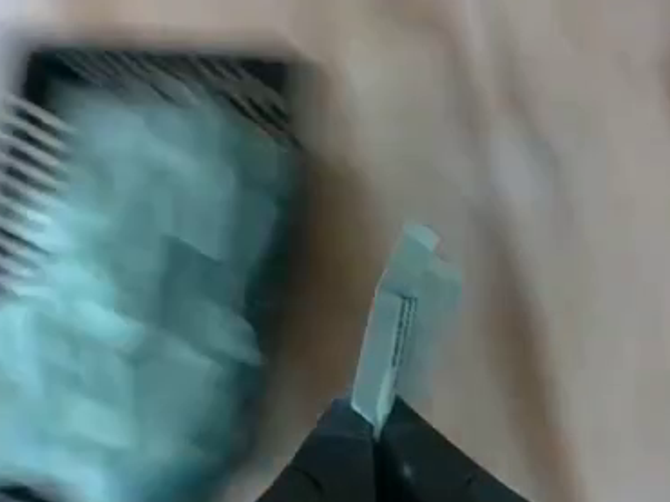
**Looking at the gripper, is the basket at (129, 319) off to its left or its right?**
Left.

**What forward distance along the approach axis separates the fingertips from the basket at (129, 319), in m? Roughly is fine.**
Roughly 0.06 m.

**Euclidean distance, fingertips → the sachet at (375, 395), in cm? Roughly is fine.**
Roughly 1 cm.

